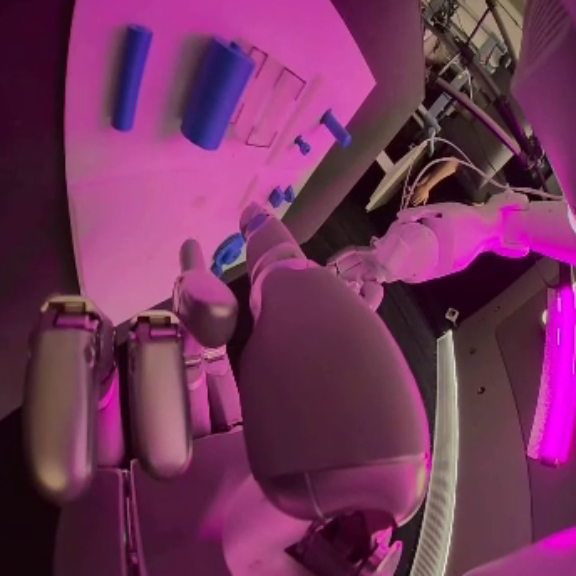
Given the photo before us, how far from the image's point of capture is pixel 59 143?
0.078m

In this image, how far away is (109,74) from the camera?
0.252 feet

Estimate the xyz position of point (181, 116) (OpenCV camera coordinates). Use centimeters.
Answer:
(-7.5, -10.6, 13.8)

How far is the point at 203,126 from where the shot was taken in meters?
0.129

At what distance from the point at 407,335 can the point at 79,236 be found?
2365mm

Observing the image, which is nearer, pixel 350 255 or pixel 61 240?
pixel 61 240

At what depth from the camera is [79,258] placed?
145mm

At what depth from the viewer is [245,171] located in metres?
0.257

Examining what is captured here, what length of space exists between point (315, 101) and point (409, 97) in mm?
410

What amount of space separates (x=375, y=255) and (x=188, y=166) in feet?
1.185

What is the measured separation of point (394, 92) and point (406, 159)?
1.303 metres

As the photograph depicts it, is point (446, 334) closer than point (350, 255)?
No

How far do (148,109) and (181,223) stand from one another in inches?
5.32

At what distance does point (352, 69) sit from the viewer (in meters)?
0.237

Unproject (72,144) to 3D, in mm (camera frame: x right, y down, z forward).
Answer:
(-125, -73, 84)

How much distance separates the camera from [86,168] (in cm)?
10.2

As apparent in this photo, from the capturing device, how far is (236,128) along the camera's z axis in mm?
174

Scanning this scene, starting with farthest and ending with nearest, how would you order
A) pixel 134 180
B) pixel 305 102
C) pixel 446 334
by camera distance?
pixel 446 334 → pixel 305 102 → pixel 134 180

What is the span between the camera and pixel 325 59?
19.5 centimetres

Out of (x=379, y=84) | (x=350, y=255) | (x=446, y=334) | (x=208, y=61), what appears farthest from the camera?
(x=446, y=334)

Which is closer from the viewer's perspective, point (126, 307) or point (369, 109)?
point (126, 307)

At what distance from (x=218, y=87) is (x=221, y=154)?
0.300ft

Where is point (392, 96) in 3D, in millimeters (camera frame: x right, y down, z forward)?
(232, -316, 391)
